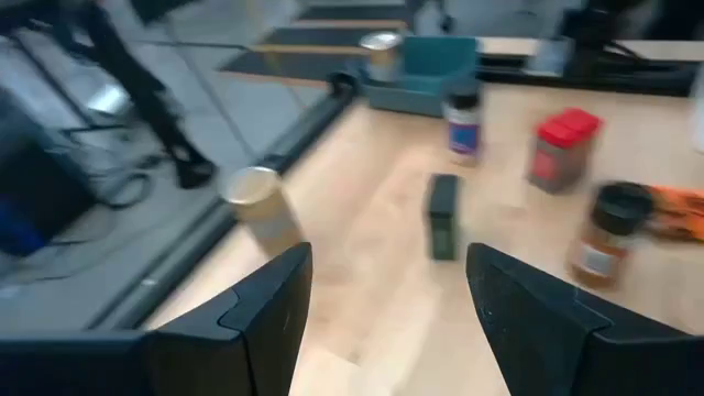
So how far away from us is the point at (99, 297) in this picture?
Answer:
158.9 centimeters
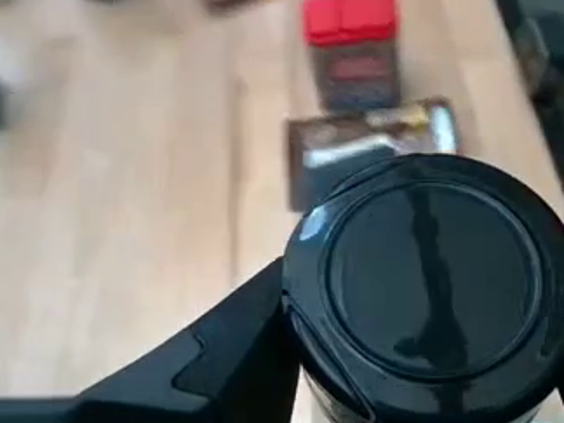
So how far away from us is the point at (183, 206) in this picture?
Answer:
42.0 centimeters
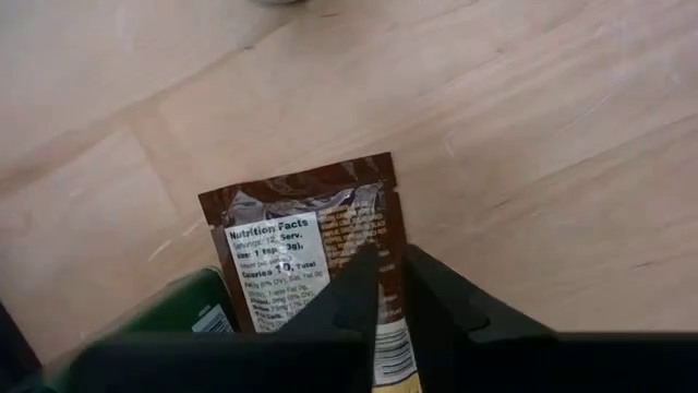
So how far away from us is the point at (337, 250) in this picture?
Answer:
14.5 centimeters
